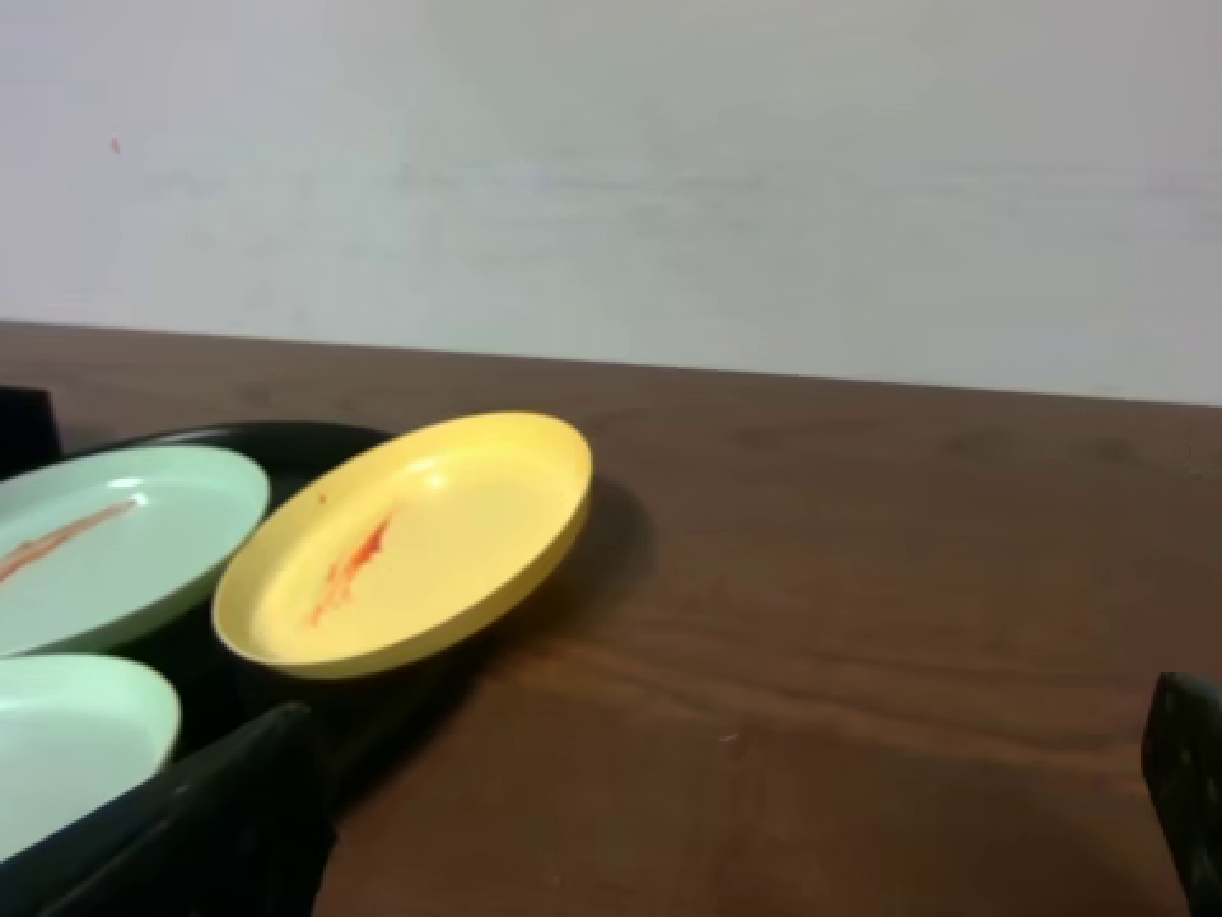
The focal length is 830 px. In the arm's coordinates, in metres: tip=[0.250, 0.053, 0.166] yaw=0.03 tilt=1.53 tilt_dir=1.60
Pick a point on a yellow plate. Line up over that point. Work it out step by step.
Yellow plate: at (408, 541)
Going straight down, the gripper lands: below the image
Offset right in the image ≈ -0.155 m
Offset up in the image ≈ 0.274 m
Image right, in the arm's axes = (cos(yaw), sin(yaw)) = (cos(0.03), sin(0.03)) = (1.000, 0.030)
Image up, in the arm's axes = (-sin(yaw), cos(yaw)) = (-0.030, 1.000)
Move = offset right × image right + offset up × image up = -0.155 × (1.000, 0.030) + 0.274 × (-0.030, 1.000) = (-0.163, 0.269) m
New position = tip + move = (0.250, 0.053) + (-0.163, 0.269) = (0.087, 0.322) m
Distance to move = √((-0.163)² + 0.269²) = 0.315 m
Lined up before moving (within 0.02 m)? 0.315 ≥ 0.02, so no
